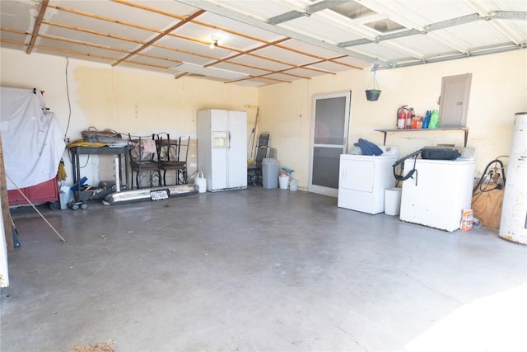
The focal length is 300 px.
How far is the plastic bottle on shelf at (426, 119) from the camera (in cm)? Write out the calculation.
Endpoints: (428, 110), (424, 128)
True size ≈ 30.9 cm
Size in pixels = √((428 − 424)² + (128 − 110)²) = 18 px
Distance from the camera = focal length × true size ÷ size in pixels = 300 × 30.9 ÷ 18 = 515.0 cm
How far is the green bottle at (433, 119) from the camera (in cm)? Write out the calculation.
Endpoints: (435, 109), (432, 129)
True size ≈ 31.7 cm
Size in pixels = √((435 − 432)² + (129 − 109)²) = 20 px
Distance from the camera = focal length × true size ÷ size in pixels = 300 × 31.7 ÷ 20 = 475.5 cm
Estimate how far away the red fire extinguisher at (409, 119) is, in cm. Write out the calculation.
Endpoints: (411, 107), (408, 129)
True size ≈ 37.0 cm
Size in pixels = √((411 − 408)² + (129 − 107)²) = 22 px
Distance from the camera = focal length × true size ÷ size in pixels = 300 × 37.0 ÷ 22 = 504.5 cm
